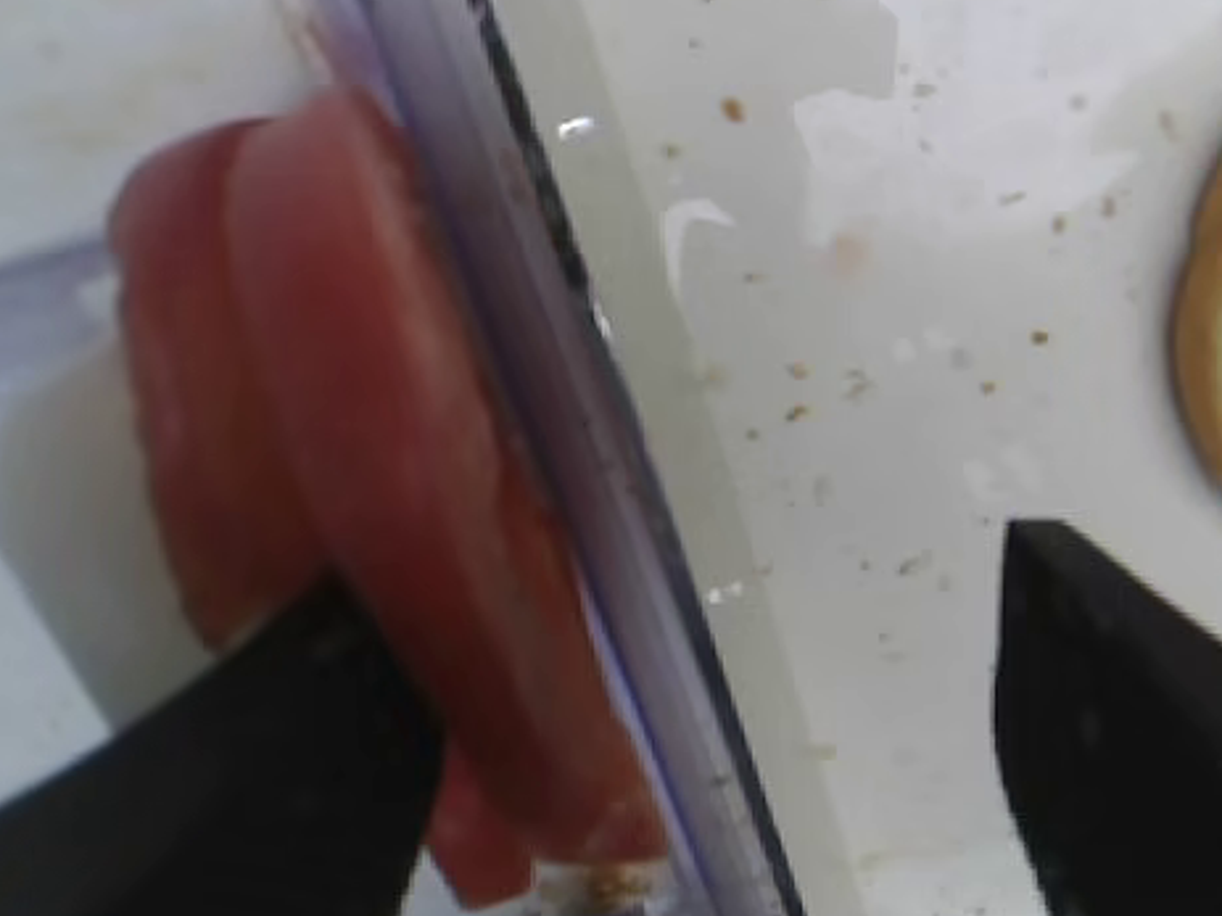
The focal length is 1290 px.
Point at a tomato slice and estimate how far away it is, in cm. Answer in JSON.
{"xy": [420, 500], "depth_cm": 10.5}
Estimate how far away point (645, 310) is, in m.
0.167
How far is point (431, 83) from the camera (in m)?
0.153
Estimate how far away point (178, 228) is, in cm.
10.7
